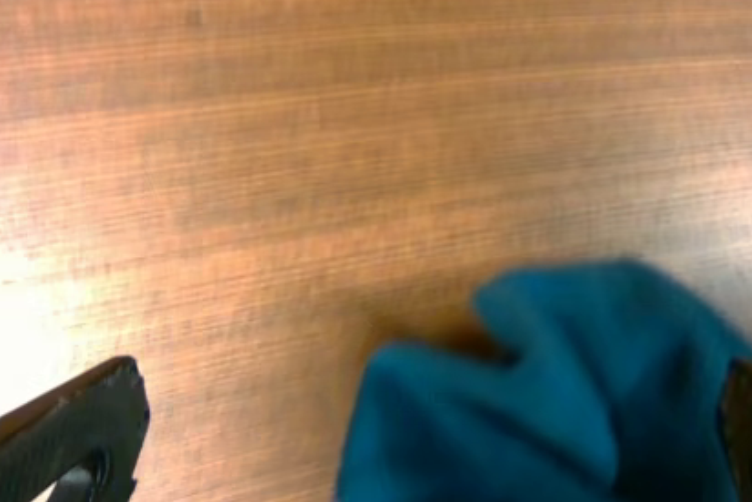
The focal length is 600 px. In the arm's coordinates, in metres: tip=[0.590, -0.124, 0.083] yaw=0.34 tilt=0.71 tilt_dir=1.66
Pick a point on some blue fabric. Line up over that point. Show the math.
Blue fabric: at (572, 424)
Where the gripper would land: (373, 353)
Gap right in the picture ≈ 0.061 m
Gap up in the picture ≈ -0.022 m
Picture right, in the arm's axes = (cos(yaw), sin(yaw)) = (cos(0.34), sin(0.34)) = (0.943, 0.333)
Picture up, in the arm's axes = (-sin(yaw), cos(yaw)) = (-0.333, 0.943)
Move = gap right * picture right + gap up * picture up = 0.061 * (0.943, 0.333) + (-0.022) * (-0.333, 0.943) = (0.065, 0.000) m
Target = tip + move = (0.590, -0.124) + (0.065, 0.000) = (0.655, -0.124) m
Distance to move = sqrt(0.065^2 + 0.000^2) = 0.065 m
Lined up before moving (within 0.02 m)? 0.065 >= 0.02, so no
